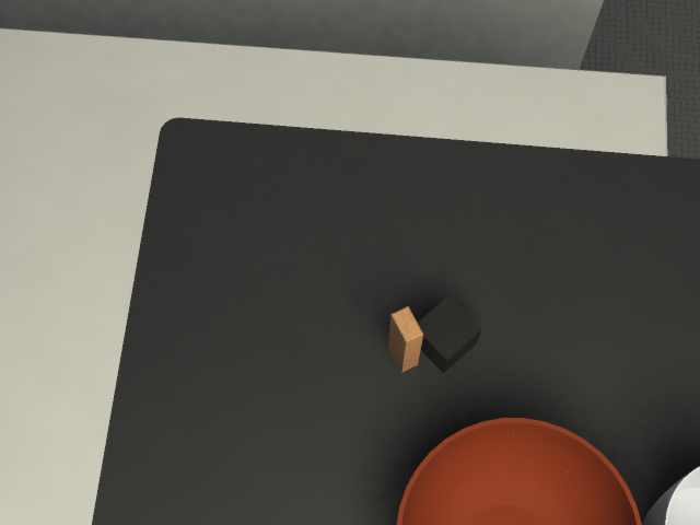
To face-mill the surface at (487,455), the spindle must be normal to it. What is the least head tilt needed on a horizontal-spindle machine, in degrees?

~35°.

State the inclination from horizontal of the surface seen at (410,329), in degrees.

~0°.

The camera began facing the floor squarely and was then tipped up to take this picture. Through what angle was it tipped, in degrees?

~21°.

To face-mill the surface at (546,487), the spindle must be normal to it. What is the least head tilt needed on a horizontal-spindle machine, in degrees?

~51°.

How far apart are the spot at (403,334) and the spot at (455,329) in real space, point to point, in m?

~0.057 m.

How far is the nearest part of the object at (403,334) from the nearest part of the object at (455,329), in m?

~0.004 m.

